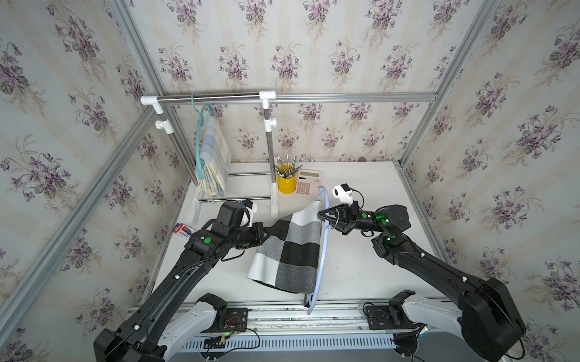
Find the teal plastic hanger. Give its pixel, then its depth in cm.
(201, 162), 77.5 cm
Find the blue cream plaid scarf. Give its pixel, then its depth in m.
(216, 159), 0.849 m
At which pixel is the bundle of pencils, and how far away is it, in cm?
(287, 169), 106.9 cm
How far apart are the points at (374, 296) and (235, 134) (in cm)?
95.4
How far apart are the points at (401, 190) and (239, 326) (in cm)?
94.2
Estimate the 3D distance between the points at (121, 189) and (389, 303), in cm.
95.8
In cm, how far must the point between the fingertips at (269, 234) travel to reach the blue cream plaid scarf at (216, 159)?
35.6
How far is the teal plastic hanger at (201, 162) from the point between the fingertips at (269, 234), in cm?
34.5
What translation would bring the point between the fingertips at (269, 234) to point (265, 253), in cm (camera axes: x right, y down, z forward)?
-1.0, 4.8, -5.0
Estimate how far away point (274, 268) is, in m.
0.726
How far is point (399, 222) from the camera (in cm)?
55.0
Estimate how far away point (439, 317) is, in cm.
52.4
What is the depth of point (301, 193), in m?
1.086
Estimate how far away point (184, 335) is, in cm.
51.7
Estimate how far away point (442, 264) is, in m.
0.505
